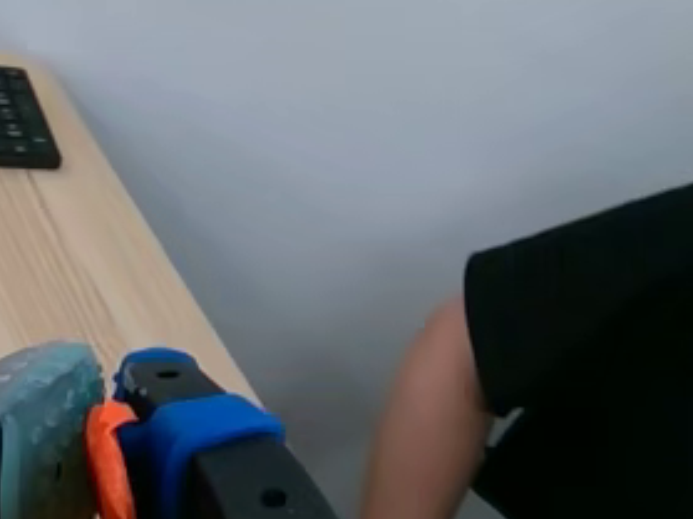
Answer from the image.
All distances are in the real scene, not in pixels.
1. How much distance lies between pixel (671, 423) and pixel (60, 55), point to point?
56 cm
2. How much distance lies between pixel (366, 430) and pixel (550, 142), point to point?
35 cm
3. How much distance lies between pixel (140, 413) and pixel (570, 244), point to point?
64 cm
